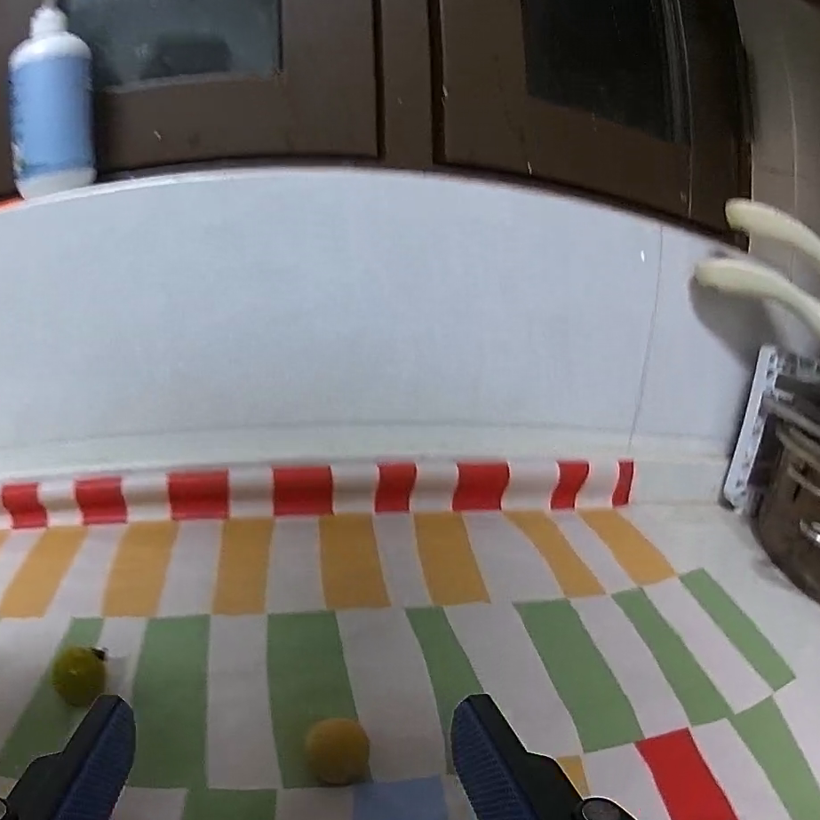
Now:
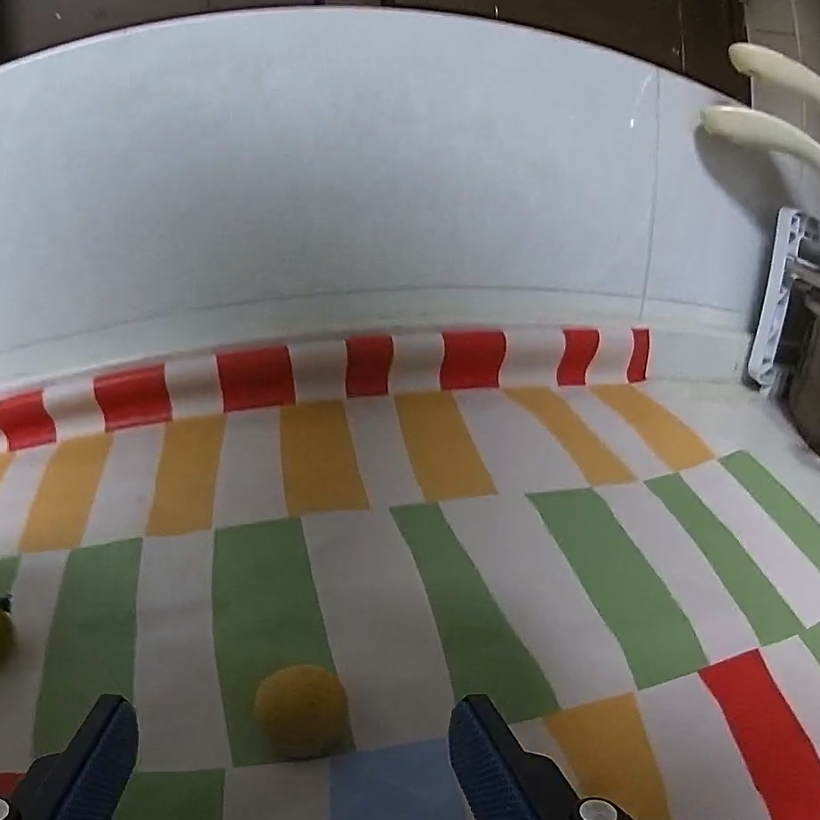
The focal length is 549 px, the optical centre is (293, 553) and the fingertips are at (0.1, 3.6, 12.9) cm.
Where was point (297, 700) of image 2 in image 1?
[336, 741]
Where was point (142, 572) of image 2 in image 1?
[211, 642]
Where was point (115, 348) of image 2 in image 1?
[187, 450]
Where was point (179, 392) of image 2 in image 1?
[238, 495]
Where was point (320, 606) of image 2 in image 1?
[349, 678]
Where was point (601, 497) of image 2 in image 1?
[573, 606]
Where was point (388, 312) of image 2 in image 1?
[415, 442]
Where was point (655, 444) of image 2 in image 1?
[625, 563]
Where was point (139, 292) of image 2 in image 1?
[212, 406]
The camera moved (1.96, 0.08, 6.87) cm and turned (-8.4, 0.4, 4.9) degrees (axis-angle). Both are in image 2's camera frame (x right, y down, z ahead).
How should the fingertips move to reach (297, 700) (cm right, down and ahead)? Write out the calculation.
In image 1: (336, 741)
Lens distortion: too large to triangulate
Depth by eye ≈ 15.1 cm
Right of the camera ≈ 0.1 cm
Down from the camera ≈ 4.2 cm
From the fingertips = (right, down, depth) − fingertips = (0.1, 4.2, 15.1) − (0.1, 3.6, 12.9) = (0.0, 0.6, 2.2) cm
Between the fingers? no
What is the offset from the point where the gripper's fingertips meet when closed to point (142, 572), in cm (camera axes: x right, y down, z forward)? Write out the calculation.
In image 1: (211, 642)
Lens distortion: small
Without the rotation = (211, 642) rotated by (8.4, -0.4, -4.9) degrees = (213, 568)
Shift in x = 213 − 142 = 71 px
Pixels from centre = 213 − 293 = -80 px
Depth = (focal length × move right − pixels from centre × move ahead) / shift = (549 × 1.96 − (-80) × 6.87) / 71 = (1076.04 − (-549.6)) / 71 = 1625.64 / 71 = 22.9 cm
Right of the camera ≈ -6.5 cm
Down from the camera ≈ 0.8 cm
From the fingertips = (right, down, depth) − fingertips = (-6.5, 0.8, 22.9) − (0.1, 3.6, 12.9) = (-6.6, -2.8, 10.0) cm
Between the fingers? no
